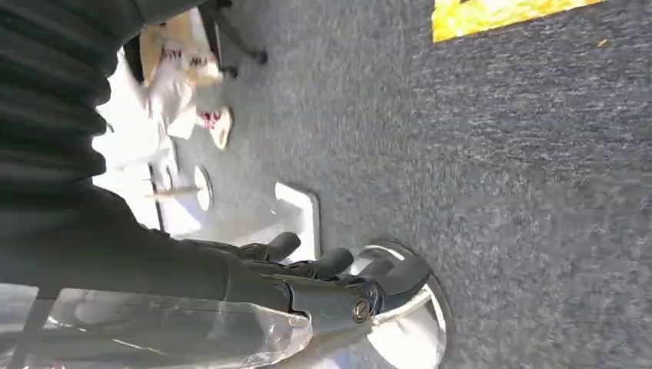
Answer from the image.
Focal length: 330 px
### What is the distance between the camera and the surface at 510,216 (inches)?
25.2 inches, roughly.

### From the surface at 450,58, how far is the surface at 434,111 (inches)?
About 4.5 inches.

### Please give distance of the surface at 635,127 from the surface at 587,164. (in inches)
Straight line: 3.0 inches.

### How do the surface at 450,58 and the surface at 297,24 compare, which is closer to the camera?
That's the surface at 450,58.

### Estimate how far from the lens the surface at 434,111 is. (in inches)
About 29.3 inches.

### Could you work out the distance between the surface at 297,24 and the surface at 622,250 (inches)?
Roughly 42.3 inches.

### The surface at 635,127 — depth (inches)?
Around 18.4 inches.

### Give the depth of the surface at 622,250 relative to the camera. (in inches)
The camera is 19.8 inches from the surface at 622,250.

